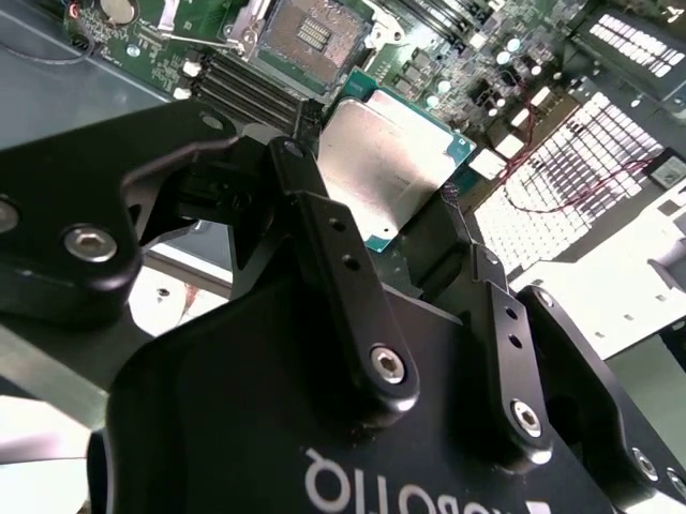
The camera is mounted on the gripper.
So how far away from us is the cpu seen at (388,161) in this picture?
Somewhere near 14.7 cm.
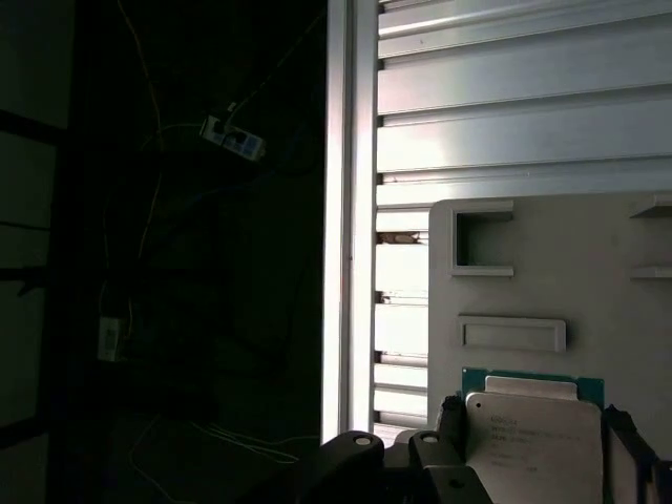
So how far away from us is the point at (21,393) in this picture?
Somewhere near 135.0 cm.
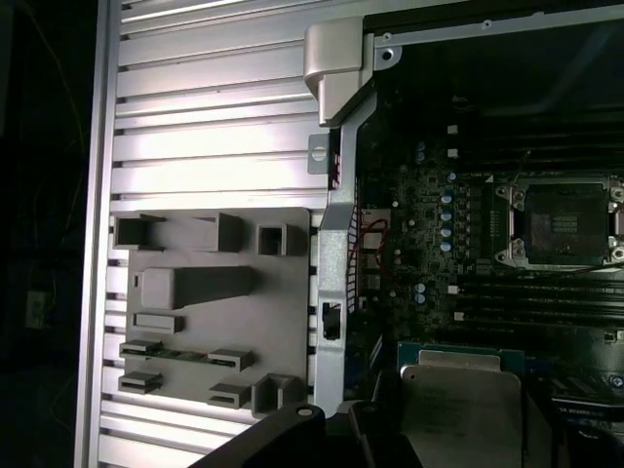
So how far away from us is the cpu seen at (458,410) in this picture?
Somewhere near 11.7 cm.
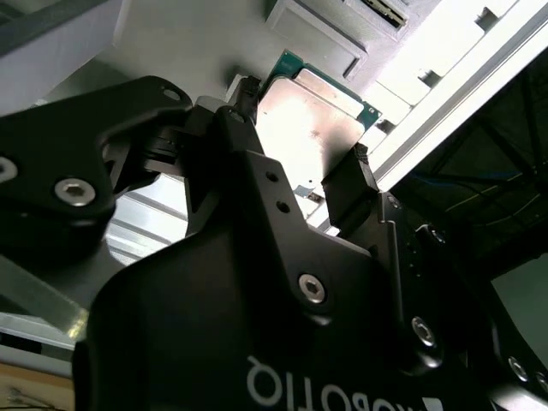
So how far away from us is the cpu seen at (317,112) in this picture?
Somewhere near 14.7 cm.
